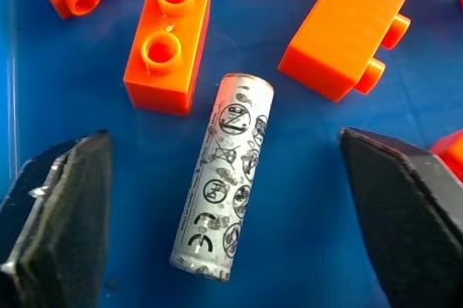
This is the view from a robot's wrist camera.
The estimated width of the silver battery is 0.013 m.
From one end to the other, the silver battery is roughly 0.047 m.
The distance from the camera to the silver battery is 0.091 m.
